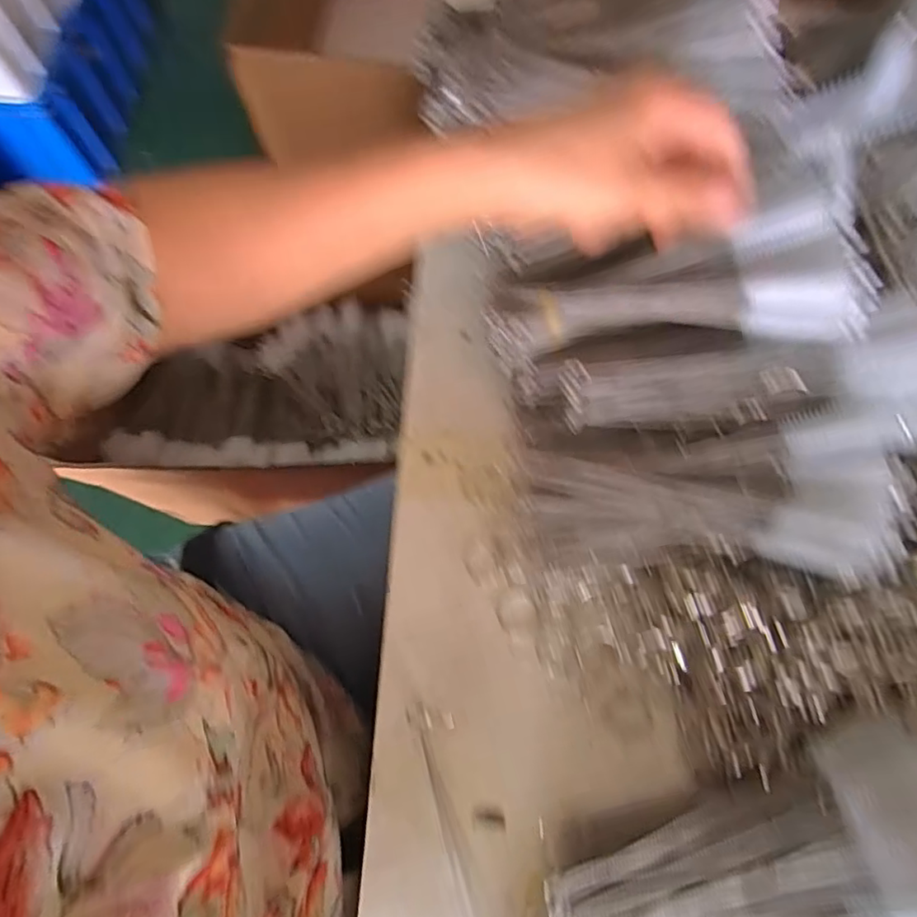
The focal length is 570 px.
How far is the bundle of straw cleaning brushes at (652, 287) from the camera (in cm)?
33.1
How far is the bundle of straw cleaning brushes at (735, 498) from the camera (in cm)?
32.1
